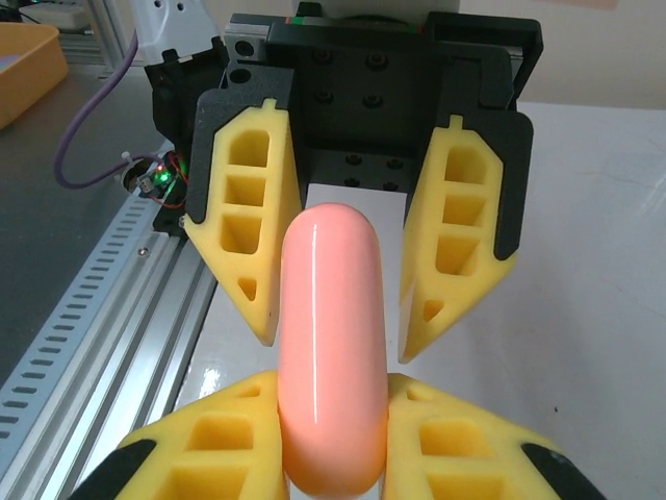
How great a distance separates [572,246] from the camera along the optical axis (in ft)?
1.360

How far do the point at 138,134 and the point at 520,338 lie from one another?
521 millimetres

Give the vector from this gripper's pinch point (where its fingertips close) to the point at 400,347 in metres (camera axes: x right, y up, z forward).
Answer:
(0.017, 0.008, 0.016)

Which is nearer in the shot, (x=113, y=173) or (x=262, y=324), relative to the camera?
(x=262, y=324)

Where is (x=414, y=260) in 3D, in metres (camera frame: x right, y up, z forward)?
(0.022, -0.003, 0.106)

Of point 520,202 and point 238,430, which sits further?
point 520,202

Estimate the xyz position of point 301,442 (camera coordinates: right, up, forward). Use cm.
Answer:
(-0.5, -3.2, 6.7)

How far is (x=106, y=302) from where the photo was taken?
36.1 centimetres

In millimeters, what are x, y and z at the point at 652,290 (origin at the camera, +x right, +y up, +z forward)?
(302, -39, 377)

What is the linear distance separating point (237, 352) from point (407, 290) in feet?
0.821

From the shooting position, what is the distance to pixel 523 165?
10.7 centimetres

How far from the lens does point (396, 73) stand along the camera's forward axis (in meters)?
0.121

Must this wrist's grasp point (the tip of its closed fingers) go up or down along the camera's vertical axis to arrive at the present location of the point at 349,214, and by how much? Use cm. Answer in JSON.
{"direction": "up", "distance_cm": 4.1}

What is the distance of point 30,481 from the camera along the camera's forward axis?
264 mm

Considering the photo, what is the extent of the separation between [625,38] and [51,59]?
87.7 centimetres

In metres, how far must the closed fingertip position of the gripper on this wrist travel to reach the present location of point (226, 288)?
0.039

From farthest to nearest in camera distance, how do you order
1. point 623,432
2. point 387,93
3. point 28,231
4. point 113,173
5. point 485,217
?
point 113,173 → point 28,231 → point 623,432 → point 387,93 → point 485,217

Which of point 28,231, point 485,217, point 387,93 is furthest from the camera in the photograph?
point 28,231

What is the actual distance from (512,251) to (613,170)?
518mm

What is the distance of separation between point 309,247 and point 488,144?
0.061 meters

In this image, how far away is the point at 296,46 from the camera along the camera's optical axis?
0.117m

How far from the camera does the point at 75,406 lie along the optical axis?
0.976 feet

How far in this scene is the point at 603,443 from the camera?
0.929ft

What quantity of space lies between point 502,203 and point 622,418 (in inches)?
11.40

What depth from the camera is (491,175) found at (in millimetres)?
106

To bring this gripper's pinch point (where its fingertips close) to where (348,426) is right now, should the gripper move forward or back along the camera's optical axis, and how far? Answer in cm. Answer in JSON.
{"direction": "back", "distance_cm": 2.7}

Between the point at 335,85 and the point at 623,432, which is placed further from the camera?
the point at 623,432
